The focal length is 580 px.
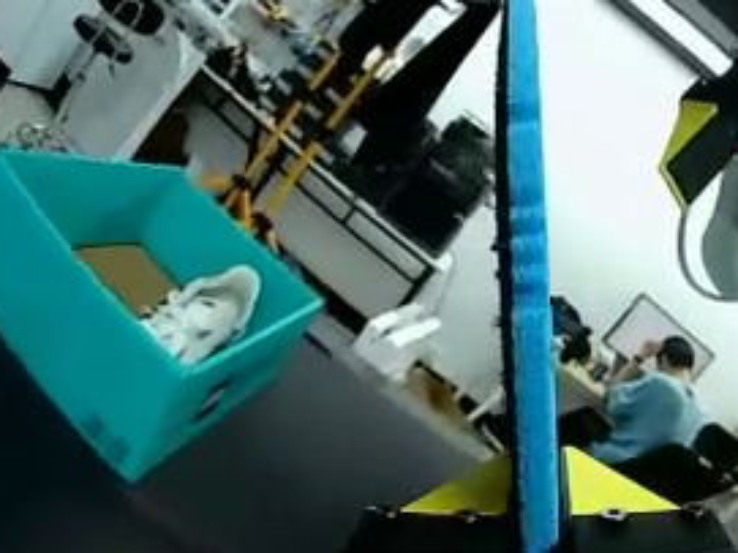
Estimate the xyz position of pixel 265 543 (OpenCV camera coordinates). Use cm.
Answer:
(-11.5, 25.4, 51.5)

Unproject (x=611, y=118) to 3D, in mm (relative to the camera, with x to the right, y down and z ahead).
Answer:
(1349, -904, 2965)

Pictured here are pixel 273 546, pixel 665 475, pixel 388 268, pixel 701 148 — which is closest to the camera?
pixel 701 148

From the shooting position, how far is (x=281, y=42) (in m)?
3.363

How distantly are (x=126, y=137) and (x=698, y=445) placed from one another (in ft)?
9.881

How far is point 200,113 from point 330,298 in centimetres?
141.7

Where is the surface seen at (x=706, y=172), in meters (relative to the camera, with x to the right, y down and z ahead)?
(0.119, -0.037, 0.177)

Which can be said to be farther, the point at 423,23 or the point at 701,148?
the point at 423,23

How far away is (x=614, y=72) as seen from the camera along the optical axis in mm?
2936

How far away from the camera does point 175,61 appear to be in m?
2.687

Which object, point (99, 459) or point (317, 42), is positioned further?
point (317, 42)

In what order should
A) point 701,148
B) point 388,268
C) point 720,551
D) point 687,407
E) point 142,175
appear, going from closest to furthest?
1. point 720,551
2. point 701,148
3. point 142,175
4. point 687,407
5. point 388,268

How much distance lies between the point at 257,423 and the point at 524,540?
2.154ft

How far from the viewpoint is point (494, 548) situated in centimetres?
7.1

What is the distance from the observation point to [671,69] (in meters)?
2.853

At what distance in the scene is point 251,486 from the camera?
22.89 inches

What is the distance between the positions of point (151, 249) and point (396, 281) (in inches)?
100.54

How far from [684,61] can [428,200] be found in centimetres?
174.3

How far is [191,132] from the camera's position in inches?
136.41

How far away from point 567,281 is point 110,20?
2.672 metres

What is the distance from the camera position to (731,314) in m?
2.896

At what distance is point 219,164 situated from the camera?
11.272 ft

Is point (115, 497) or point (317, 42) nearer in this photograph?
point (115, 497)
